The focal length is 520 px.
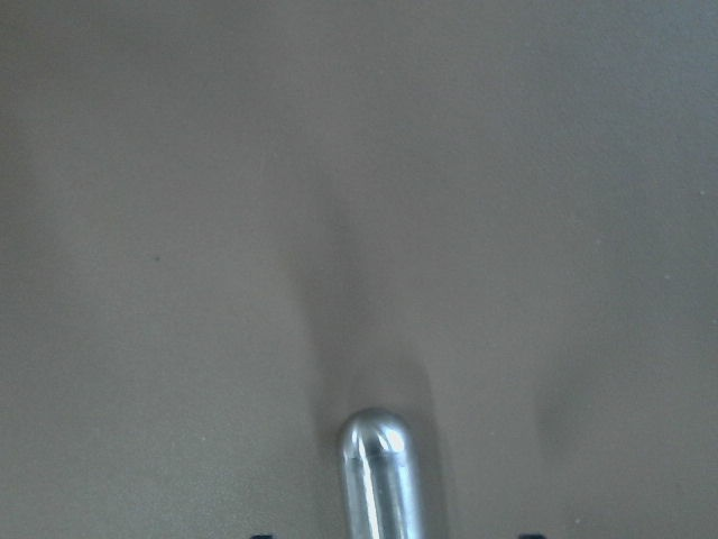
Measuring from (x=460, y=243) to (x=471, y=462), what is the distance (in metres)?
0.073

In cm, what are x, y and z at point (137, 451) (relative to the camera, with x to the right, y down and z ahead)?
(-7.4, 6.0, 17.5)

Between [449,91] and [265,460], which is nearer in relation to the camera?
[449,91]

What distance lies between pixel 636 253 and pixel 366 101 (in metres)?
0.095

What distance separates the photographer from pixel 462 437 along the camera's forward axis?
0.564 ft

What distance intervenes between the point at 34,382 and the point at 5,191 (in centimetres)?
6.2

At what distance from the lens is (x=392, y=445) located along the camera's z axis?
6.49 inches

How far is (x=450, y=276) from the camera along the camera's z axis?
0.536ft

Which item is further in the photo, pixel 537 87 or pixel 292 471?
pixel 292 471

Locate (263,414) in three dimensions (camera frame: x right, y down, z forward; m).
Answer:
(-0.032, 0.047, 0.172)

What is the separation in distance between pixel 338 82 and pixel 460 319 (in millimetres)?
81

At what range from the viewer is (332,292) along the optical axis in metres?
0.165

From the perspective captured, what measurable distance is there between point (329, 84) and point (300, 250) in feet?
0.165

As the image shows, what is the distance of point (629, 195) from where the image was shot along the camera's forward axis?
158mm

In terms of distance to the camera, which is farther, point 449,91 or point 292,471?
point 292,471

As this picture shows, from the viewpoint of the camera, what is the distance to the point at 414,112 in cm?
15.5

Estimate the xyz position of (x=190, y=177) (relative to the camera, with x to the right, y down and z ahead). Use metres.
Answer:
(-0.052, -0.029, 0.160)

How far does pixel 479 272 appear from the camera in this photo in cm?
16.3

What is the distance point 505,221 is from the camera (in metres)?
0.160

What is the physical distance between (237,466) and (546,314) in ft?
0.371

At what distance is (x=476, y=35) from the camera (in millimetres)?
151
